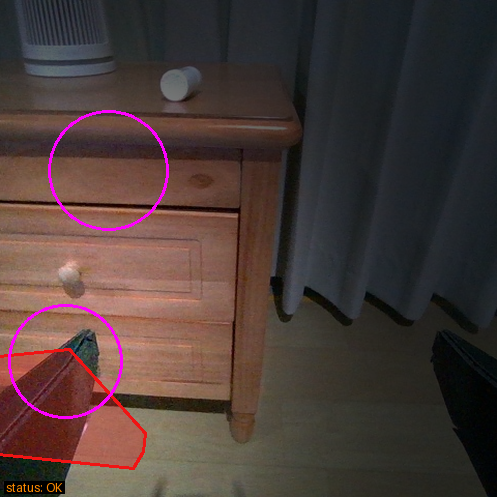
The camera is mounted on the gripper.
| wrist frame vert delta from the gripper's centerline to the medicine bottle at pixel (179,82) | Up: 1.1 cm |
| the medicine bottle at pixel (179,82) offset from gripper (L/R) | Left: 6.0 cm |
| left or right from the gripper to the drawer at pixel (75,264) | Left |
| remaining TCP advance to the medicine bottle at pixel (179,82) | 37.2 cm |
